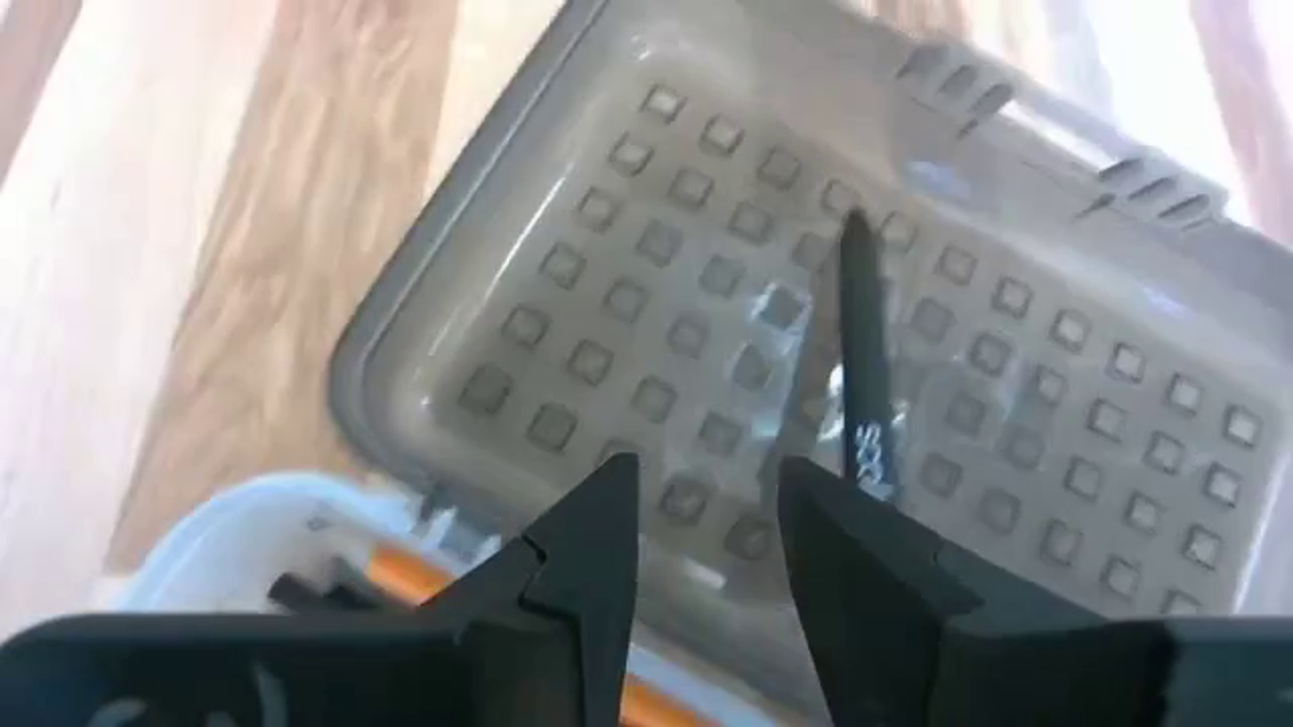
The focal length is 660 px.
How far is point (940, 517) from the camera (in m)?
0.15
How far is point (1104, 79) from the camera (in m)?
0.22
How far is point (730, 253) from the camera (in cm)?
15.8
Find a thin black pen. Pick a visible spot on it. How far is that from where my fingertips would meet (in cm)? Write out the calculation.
Where the fingertips would meet: at (709, 480), depth ≈ 10.9 cm
Thin black pen: at (859, 384), depth ≈ 15.2 cm
Ahead = object depth - fingertip depth = 15.2 - 10.9 = 4.3 cm
Right of the fingertips ≈ 3.9 cm
Down from the fingertips ≈ -1.5 cm
Straight-line distance = √(ahead² + right² + down²) = √(4.3² + 3.9² + (-1.5)²) = 6.0 cm
